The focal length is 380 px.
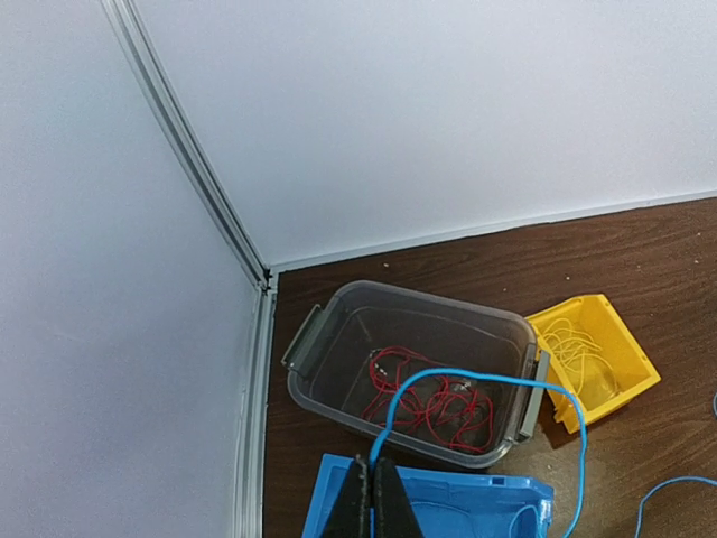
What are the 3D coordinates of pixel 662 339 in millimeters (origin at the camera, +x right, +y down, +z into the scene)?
(444, 88, 446)

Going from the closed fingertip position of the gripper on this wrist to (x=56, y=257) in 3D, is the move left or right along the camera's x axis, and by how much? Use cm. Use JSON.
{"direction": "left", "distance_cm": 28.5}

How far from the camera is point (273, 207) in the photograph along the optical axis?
0.629m

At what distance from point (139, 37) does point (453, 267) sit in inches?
23.51

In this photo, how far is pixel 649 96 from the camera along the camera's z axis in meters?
0.477

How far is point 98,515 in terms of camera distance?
0.233 meters

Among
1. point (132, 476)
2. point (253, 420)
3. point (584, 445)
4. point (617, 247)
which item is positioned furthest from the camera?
point (617, 247)

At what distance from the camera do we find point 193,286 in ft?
1.650

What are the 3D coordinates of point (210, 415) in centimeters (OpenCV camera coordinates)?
(-22.0, 18.7, 47.1)

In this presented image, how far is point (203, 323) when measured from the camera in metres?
0.511

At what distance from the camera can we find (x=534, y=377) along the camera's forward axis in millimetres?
335

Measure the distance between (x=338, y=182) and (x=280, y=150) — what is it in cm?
10.9

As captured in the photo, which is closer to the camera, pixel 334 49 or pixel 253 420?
pixel 334 49

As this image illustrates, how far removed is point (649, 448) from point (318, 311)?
0.471 metres

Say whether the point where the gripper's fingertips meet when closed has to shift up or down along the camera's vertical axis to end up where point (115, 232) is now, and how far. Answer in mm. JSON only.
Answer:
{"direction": "up", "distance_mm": 106}

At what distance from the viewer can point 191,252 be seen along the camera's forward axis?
51.1 centimetres

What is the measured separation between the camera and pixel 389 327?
0.492 metres

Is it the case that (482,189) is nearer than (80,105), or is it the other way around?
(80,105)

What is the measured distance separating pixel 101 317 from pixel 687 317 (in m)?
0.791

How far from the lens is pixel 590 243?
0.594 m

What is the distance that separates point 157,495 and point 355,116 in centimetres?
55.3

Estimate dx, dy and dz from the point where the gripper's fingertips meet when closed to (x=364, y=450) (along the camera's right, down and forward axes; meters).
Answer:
(-0.006, 0.165, 0.361)

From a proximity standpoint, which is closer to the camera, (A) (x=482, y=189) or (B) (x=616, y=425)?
(B) (x=616, y=425)

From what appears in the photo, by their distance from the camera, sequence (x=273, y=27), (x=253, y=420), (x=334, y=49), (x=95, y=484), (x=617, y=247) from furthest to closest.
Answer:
(x=617, y=247), (x=253, y=420), (x=334, y=49), (x=273, y=27), (x=95, y=484)

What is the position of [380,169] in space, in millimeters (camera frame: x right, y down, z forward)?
(19, -178, 589)

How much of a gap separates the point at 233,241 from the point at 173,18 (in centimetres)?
39.1

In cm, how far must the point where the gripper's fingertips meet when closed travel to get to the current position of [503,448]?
25.9
